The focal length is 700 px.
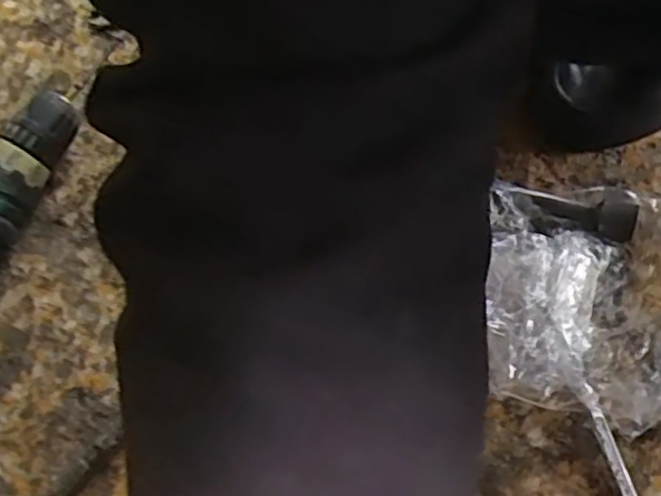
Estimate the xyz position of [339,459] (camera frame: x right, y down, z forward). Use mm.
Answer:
(4, 52, 171)

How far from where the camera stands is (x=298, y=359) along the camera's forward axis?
172mm

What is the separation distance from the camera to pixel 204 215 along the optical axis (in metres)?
0.181

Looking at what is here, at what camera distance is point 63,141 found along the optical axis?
56.6 cm

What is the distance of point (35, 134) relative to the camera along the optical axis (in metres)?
0.544

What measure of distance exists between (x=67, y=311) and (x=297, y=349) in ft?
1.285

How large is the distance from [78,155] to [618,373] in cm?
43.0

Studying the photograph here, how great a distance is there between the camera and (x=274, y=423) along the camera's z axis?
170 millimetres

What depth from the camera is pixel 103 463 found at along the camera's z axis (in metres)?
0.470

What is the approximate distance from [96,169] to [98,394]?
7.12 inches

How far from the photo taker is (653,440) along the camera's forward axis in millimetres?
408

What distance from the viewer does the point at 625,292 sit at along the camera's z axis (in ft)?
1.460

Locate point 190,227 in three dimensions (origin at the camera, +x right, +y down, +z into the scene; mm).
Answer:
(-32, -5, 181)

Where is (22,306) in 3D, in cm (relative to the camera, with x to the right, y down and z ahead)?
(-20.5, 4.2, 53.3)

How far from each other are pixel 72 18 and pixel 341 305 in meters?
0.566

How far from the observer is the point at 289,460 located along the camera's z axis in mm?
169
